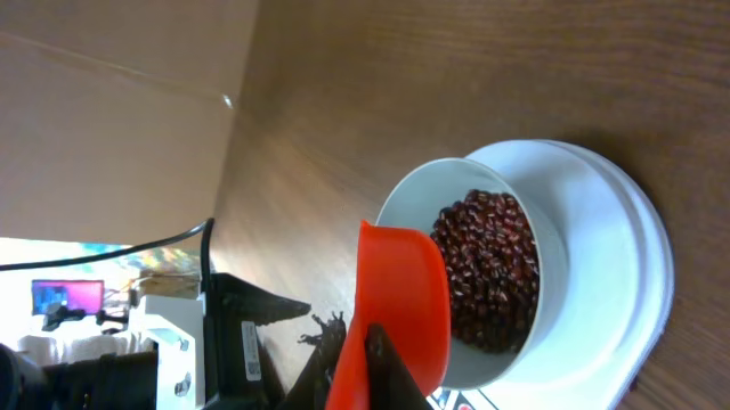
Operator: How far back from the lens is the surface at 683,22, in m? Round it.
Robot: 0.19 m.
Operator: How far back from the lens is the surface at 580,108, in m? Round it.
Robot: 0.23 m.
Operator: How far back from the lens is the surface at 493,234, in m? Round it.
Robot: 0.22 m.
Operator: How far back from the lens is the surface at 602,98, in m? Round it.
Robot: 0.22 m.
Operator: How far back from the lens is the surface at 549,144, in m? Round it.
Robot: 0.21 m.
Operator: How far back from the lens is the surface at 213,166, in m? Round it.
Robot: 0.94 m.
